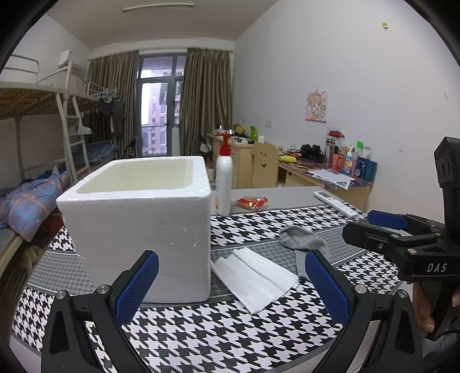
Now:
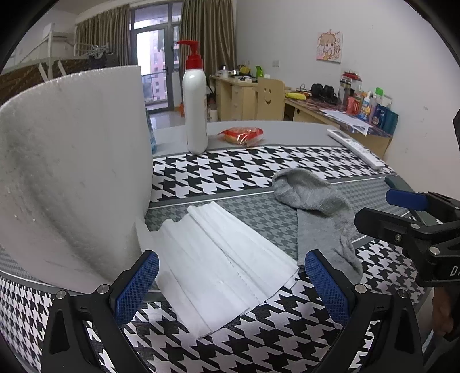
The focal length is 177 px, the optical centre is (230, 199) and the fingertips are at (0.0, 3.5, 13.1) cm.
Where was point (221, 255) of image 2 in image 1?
[256, 274]
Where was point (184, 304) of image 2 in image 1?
[241, 299]
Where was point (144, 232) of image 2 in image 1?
[212, 264]
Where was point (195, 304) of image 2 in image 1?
[247, 298]
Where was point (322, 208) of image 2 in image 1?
[309, 247]
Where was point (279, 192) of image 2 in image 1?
[283, 241]
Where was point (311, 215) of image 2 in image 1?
[302, 252]
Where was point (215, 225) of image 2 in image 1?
[249, 259]
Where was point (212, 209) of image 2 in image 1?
[245, 251]
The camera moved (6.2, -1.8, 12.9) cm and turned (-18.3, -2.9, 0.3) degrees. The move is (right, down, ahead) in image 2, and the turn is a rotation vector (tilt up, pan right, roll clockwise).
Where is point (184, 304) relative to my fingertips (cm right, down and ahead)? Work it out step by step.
In image 1: (241, 299)
Lens distortion: large, but it mostly cancels out here
Without the rotation = (241, 299) rotated by (18.3, 2.9, -0.3) degrees = (249, 234)
Parallax in y = 234 - 304 = -70 px
Pixels from centre = 234 - 199 = 35 px
Depth = (focal length × move down - pixels from centre × move ahead) / parallax = (177 × (-1.8) - 35 × 12.9) / (-70) = (-318.6 - 451.5) / (-70) = -770.1 / (-70) = 11.0 cm
Right of the camera ≈ -3.4 cm
Down from the camera ≈ 7.7 cm
From the fingertips = (right, down, depth) - fingertips = (-3.4, 7.7, 11.0) - (0.0, 3.5, 13.1) = (-3.4, 4.2, -2.1) cm
Between the fingers? no
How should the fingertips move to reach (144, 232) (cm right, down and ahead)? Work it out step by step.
In image 1: (212, 264)
Lens distortion: too large to triangulate
Depth ≈ 14.3 cm
Right of the camera ≈ -7.7 cm
Down from the camera ≈ 3.0 cm
From the fingertips = (right, down, depth) - fingertips = (-7.7, 3.0, 14.3) - (0.0, 3.5, 13.1) = (-7.7, -0.5, 1.2) cm
Between the fingers? no
